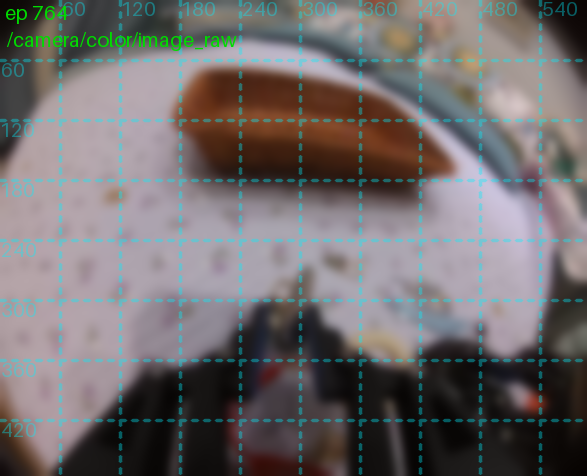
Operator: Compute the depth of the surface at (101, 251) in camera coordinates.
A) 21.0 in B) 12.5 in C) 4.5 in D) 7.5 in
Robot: C) 4.5 in
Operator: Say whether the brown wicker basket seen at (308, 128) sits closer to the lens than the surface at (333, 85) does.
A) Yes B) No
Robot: A) Yes
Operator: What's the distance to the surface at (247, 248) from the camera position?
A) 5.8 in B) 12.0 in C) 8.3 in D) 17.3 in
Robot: A) 5.8 in
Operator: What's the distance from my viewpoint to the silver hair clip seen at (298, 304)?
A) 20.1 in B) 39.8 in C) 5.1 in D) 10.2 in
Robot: C) 5.1 in
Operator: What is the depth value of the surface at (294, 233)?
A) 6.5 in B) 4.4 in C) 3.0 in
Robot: A) 6.5 in
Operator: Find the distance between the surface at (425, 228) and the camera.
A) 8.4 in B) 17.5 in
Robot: A) 8.4 in
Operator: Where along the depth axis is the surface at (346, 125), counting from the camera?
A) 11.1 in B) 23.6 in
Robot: A) 11.1 in
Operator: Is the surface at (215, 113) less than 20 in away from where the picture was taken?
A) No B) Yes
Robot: B) Yes
